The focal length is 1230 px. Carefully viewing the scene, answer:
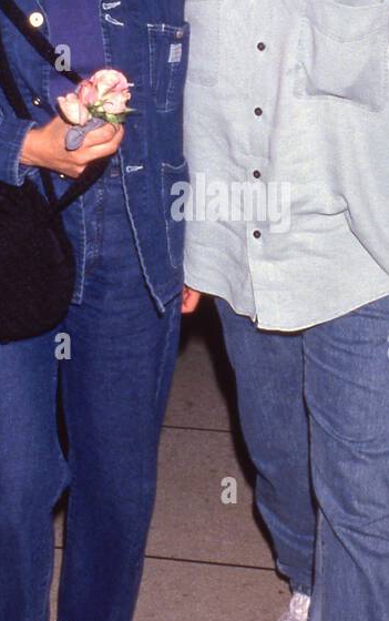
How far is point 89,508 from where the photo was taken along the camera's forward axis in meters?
2.42

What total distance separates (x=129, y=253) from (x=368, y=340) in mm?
460

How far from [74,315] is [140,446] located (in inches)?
11.6

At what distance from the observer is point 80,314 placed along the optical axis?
224 cm

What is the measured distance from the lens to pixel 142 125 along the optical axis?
2155mm

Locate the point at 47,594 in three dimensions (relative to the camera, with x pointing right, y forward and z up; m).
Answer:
(-0.28, 2.42, -0.55)

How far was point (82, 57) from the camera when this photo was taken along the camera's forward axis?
6.88 ft

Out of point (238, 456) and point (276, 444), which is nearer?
point (276, 444)

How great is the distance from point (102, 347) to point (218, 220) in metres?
0.34

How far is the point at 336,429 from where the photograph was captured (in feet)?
7.47

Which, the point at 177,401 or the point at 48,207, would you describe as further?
the point at 177,401

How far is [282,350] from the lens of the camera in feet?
8.04

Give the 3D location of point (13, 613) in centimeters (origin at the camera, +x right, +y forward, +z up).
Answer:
(-34, 238, -57)

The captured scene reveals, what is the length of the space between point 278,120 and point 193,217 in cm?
29

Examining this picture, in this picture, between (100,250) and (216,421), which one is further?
(216,421)

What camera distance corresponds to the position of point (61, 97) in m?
2.00

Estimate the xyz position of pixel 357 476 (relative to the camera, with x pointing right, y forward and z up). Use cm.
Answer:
(30, 226, -30)

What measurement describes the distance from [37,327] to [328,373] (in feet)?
1.81

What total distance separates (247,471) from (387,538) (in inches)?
58.5

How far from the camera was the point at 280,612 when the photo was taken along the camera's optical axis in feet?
10.2

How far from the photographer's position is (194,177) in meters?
2.37

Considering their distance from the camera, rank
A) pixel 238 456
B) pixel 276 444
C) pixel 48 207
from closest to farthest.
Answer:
pixel 48 207
pixel 276 444
pixel 238 456

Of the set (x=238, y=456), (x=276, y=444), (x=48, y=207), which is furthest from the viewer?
(x=238, y=456)
